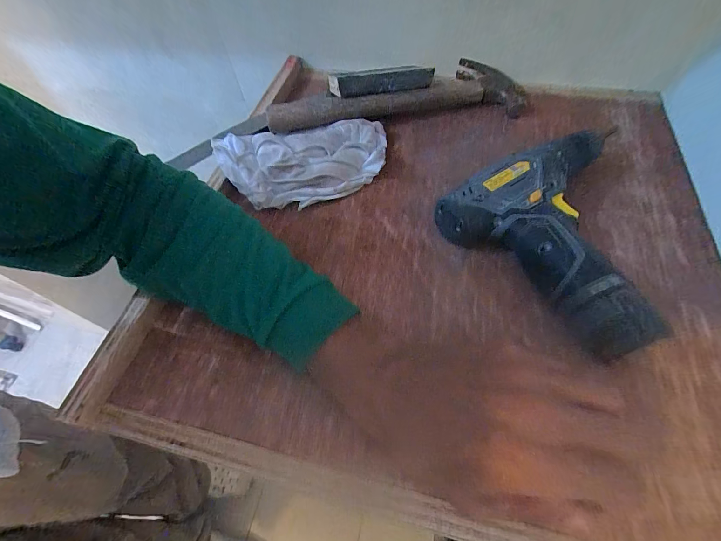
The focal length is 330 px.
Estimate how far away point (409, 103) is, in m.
0.416
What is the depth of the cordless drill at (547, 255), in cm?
29.2
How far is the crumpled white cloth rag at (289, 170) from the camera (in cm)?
36.7
